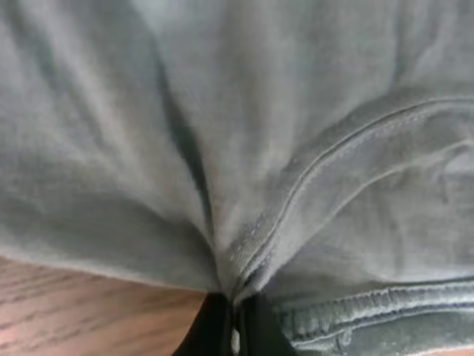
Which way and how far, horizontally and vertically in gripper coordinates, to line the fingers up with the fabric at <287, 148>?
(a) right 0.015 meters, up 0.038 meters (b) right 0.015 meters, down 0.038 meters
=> a
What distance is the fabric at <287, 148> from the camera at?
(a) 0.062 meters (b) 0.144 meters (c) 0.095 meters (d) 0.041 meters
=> c
